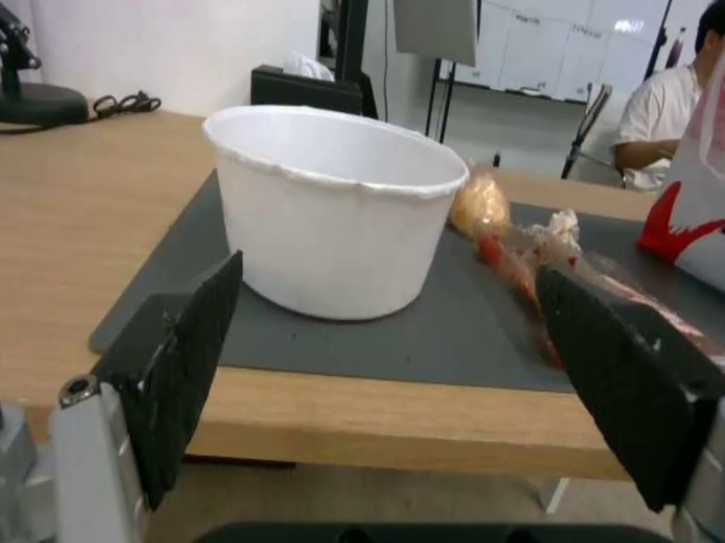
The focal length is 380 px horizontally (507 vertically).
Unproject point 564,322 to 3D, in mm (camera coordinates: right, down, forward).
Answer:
(57, 11, 106)

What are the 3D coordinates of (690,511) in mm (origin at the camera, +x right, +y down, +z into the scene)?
(63, 35, 73)

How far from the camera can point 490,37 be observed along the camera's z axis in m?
2.800

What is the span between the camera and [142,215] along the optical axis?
0.404 metres

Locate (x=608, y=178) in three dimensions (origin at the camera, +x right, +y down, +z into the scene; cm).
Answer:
(133.0, -38.0, 205.5)

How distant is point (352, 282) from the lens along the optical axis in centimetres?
29.0

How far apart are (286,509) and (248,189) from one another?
0.961 meters

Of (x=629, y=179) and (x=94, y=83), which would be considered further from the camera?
(x=629, y=179)

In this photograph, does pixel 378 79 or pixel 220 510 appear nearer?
pixel 220 510

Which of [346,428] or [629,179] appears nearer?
[346,428]

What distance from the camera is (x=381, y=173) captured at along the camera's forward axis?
439 millimetres

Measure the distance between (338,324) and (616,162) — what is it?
2.163 metres

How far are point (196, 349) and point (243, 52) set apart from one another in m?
0.788

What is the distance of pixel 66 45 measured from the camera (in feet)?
2.428

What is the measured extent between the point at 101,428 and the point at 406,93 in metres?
3.152

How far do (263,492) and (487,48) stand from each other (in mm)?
2733

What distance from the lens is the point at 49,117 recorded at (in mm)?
574

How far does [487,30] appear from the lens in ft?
9.119

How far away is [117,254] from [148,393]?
318 millimetres

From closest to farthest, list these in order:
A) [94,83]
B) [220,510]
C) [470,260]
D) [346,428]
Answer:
[346,428]
[470,260]
[94,83]
[220,510]

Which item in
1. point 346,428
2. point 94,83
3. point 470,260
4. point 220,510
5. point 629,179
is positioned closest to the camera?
point 346,428

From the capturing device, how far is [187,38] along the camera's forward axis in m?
0.755

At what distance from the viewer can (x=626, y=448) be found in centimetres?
8.6
